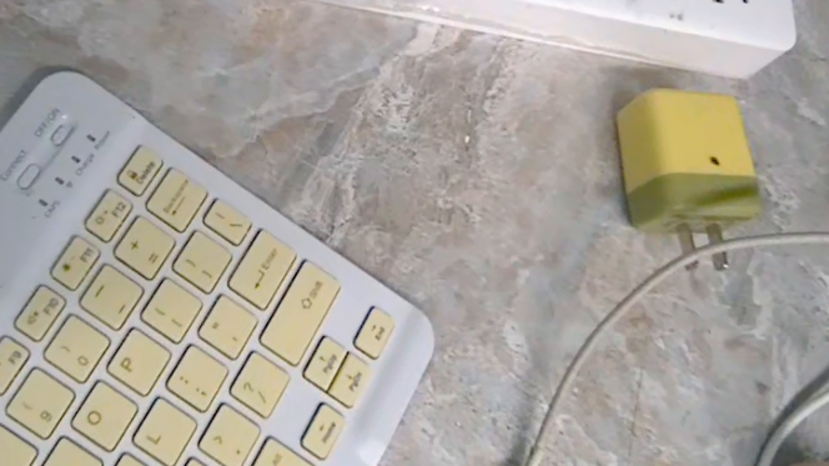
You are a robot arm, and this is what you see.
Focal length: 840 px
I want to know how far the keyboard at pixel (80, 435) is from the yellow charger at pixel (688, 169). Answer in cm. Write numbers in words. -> twenty-two centimetres
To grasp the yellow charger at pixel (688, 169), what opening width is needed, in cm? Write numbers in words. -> five centimetres
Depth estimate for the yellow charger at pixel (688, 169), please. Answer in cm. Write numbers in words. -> thirty centimetres
